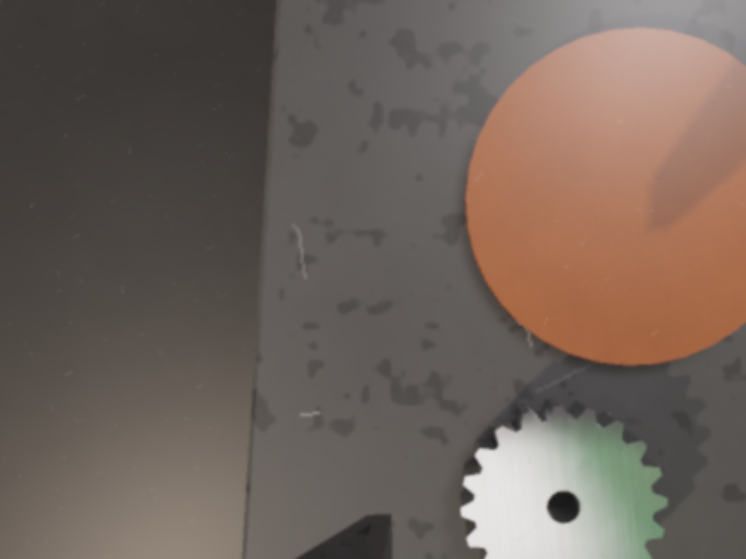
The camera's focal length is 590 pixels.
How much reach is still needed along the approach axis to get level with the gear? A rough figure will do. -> Approx. 0.04 metres
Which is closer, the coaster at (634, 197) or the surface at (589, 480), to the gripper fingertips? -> The surface at (589, 480)
